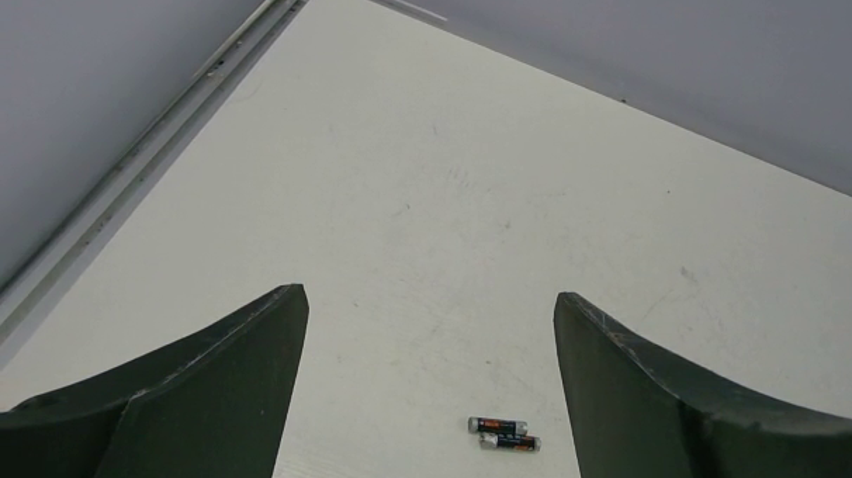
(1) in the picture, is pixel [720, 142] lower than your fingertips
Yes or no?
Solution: No.
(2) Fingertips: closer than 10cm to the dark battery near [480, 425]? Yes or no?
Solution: No.
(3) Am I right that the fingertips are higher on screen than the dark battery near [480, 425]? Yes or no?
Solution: Yes.
